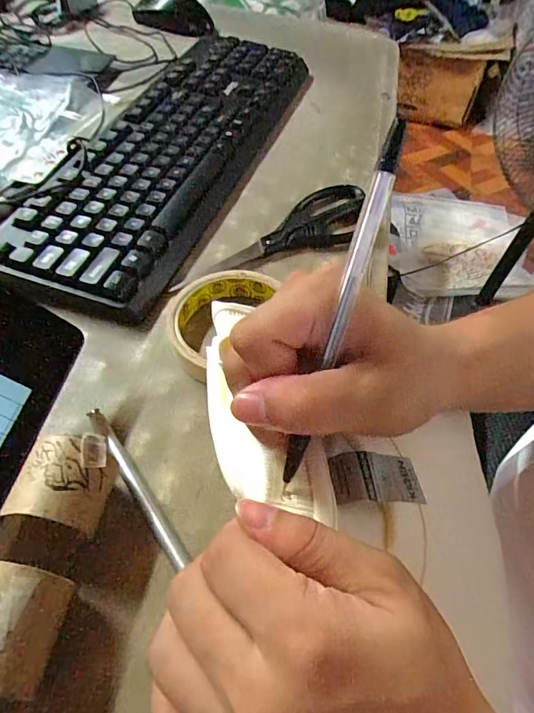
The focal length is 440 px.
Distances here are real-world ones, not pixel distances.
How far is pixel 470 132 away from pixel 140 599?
2541 mm

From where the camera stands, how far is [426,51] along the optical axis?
6.386 feet

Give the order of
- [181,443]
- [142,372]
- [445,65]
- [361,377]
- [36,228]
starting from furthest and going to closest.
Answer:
[445,65], [36,228], [142,372], [181,443], [361,377]

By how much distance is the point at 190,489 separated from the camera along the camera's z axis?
0.24 m

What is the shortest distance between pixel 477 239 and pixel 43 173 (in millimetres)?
1685

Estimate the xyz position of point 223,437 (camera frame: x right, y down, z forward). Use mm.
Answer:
(-21, 39, 210)

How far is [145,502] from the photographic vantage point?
233 millimetres

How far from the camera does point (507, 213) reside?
5.779 feet

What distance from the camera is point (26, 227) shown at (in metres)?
0.34

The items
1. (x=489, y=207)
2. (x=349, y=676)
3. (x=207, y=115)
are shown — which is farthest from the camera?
(x=489, y=207)

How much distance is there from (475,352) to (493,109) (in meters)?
2.43

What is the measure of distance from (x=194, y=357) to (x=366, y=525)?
145mm

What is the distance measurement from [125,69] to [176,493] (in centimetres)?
54.7

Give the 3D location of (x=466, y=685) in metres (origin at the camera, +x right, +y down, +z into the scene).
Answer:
(0.067, 0.111, 0.147)

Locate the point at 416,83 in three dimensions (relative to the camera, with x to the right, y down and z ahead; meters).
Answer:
(0.673, -1.226, 2.024)

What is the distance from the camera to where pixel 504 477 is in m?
0.33

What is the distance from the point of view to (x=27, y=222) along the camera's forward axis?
0.34 metres

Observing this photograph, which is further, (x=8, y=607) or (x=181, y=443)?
(x=181, y=443)

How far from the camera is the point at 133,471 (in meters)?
0.24

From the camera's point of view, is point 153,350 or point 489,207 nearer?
point 153,350

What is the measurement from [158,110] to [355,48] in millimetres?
422

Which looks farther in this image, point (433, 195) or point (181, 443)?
point (433, 195)

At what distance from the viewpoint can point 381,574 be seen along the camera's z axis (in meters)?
0.15
